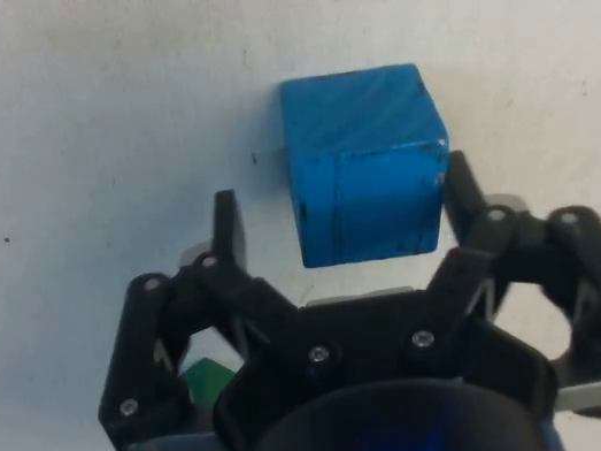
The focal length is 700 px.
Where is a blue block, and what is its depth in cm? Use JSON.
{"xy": [366, 132], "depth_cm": 22.5}
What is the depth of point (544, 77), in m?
0.261
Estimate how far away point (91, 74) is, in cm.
25.2
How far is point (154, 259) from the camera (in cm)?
31.8
